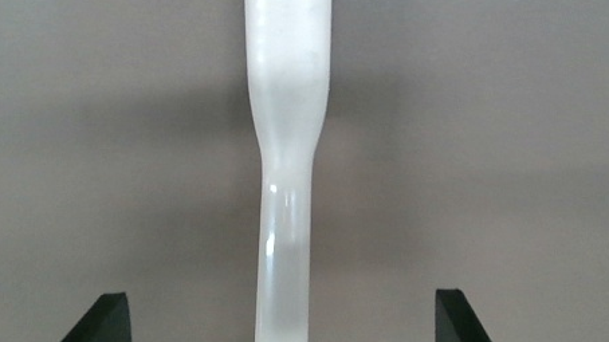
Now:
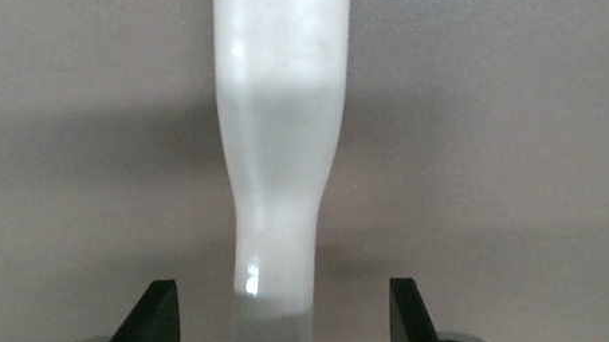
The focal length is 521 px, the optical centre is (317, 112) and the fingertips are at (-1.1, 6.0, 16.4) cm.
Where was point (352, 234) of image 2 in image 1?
[344, 180]
